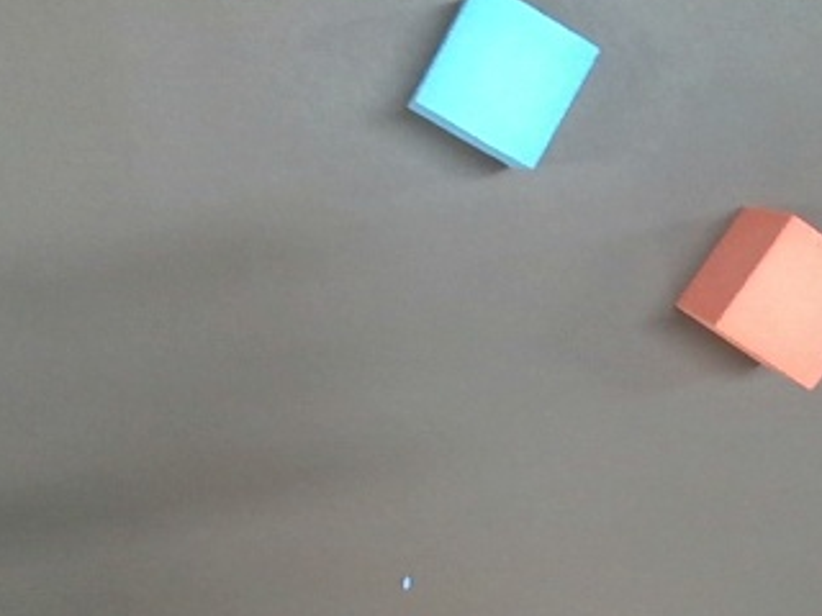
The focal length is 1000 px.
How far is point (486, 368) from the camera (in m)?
0.52
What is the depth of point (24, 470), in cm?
52.3
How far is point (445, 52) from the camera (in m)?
0.42
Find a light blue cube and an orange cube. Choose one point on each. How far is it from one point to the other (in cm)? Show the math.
Light blue cube: pixel (507, 73), depth: about 42.8 cm
Orange cube: pixel (774, 291), depth: about 46.1 cm
Gap in the image plane: about 15.6 cm
Depth gap = 46.1 - 42.8 = 3.3 cm
Straight-line distance = sqrt(gap in the image plane^2 + depth gap^2) = sqrt(15.6^2 + 3.3^2) = 15.9 cm
